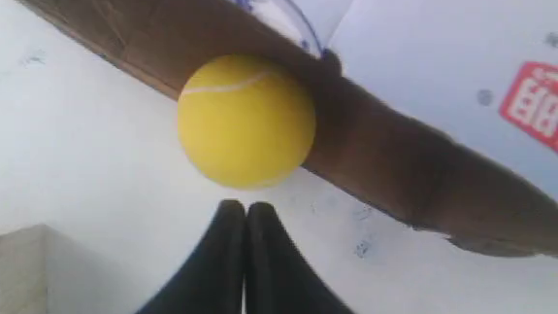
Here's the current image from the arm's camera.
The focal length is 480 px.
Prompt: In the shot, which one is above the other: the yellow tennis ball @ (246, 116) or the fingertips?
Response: the yellow tennis ball @ (246, 116)

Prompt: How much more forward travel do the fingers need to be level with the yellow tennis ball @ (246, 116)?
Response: 2.6 inches

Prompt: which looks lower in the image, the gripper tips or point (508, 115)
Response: the gripper tips

